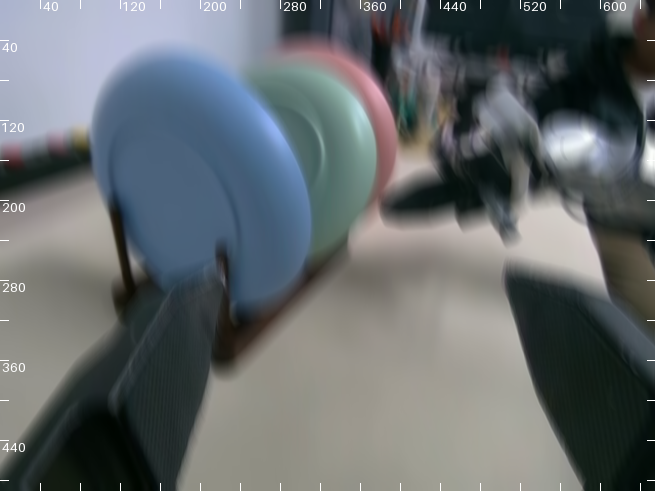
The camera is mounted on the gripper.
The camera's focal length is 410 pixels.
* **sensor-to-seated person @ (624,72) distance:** 91.9 cm
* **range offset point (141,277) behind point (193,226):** 7.6 cm
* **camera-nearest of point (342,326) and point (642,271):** point (342,326)
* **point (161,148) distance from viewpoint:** 23.5 cm
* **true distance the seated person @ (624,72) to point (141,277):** 111.3 cm
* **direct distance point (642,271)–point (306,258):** 95.9 cm
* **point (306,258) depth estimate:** 25.7 cm
